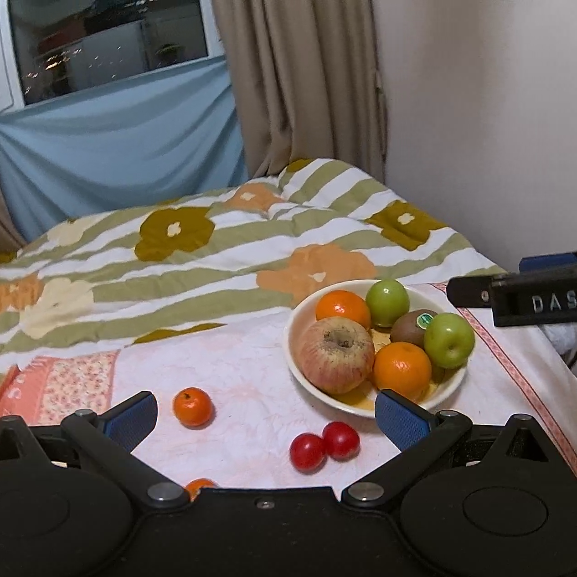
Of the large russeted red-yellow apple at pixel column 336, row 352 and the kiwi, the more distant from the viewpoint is the kiwi.
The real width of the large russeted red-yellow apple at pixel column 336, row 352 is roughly 6.9 cm.
